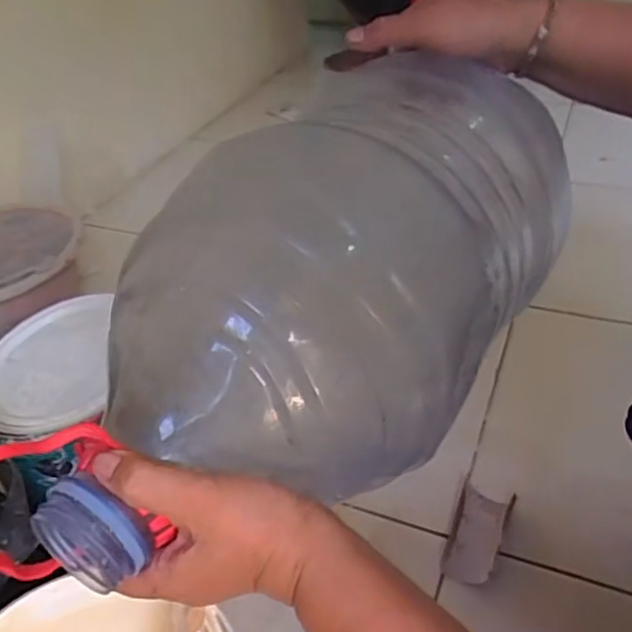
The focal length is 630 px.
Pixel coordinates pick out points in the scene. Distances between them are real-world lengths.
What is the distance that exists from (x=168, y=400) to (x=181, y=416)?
0.012 metres

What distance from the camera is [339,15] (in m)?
1.994

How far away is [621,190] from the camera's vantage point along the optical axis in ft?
3.643

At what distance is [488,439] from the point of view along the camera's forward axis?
68.1cm

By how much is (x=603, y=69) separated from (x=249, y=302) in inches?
12.16

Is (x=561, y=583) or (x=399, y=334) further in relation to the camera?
(x=561, y=583)

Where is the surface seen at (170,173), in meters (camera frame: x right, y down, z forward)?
(-0.299, -0.292, 1.294)

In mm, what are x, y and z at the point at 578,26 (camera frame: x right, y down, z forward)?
(175, -193, 420)

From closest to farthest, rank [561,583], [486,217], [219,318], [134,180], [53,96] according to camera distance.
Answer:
[219,318] → [486,217] → [561,583] → [53,96] → [134,180]

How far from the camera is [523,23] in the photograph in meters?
0.437

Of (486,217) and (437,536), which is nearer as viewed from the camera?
(486,217)

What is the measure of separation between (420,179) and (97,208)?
1.025 meters

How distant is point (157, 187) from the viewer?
4.254 feet

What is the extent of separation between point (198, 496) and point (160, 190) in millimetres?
1112

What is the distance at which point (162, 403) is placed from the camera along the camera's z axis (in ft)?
1.027

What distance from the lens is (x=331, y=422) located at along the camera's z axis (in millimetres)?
322

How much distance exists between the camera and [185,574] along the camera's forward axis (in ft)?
0.974

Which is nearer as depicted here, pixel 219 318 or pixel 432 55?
pixel 219 318

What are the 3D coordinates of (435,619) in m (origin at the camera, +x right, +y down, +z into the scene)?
(0.050, 0.127, 0.264)

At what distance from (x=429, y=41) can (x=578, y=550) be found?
48.1cm

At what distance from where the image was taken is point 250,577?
0.295 m

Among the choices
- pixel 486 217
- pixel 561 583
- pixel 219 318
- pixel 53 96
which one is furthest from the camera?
pixel 53 96

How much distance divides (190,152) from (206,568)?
3.754 feet
